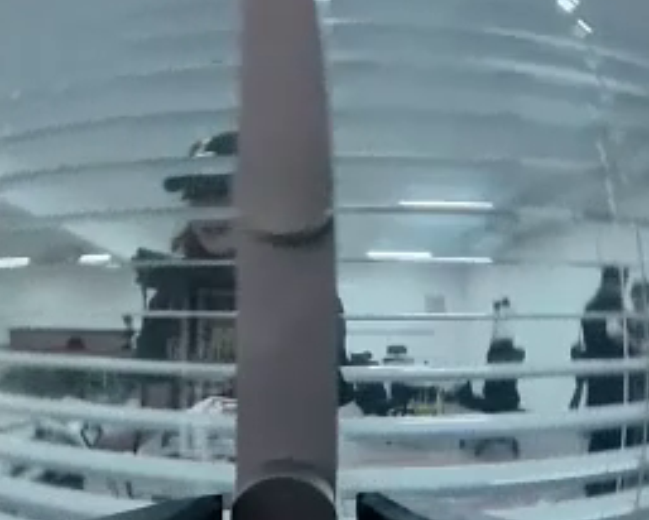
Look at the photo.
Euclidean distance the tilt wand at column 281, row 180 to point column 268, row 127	1.7cm.
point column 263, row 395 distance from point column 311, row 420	1.6cm.
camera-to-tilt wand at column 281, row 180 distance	11.6cm.
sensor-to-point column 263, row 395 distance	10.2cm.
